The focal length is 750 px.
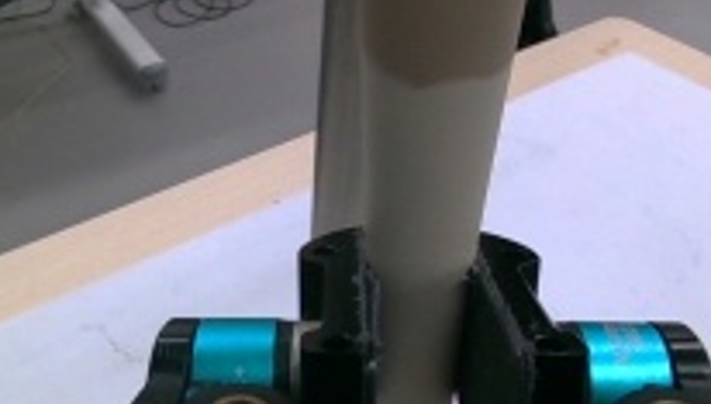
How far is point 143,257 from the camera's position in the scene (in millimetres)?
447

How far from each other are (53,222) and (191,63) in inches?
25.78

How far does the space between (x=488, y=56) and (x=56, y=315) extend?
0.38 meters

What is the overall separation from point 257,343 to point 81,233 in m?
0.41

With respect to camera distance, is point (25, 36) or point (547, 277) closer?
point (547, 277)

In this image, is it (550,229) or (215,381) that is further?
(550,229)

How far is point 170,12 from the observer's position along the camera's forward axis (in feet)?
6.99

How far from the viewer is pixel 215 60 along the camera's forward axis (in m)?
1.94

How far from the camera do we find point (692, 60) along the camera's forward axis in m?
0.72

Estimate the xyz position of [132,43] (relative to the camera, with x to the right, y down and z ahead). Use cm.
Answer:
(-54.2, -38.3, 183.9)

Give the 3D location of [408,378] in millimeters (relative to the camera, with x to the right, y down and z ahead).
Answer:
(6, 22, 91)

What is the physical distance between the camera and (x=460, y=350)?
91 mm

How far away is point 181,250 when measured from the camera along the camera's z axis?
0.45m

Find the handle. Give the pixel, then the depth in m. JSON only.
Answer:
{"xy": [433, 274], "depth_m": 0.087}

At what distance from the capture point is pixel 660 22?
7.806 ft

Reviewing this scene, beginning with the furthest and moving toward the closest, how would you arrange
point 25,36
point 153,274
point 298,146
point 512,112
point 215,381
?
point 25,36, point 512,112, point 298,146, point 153,274, point 215,381

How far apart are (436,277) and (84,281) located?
381mm

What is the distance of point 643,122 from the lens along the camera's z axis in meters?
0.61
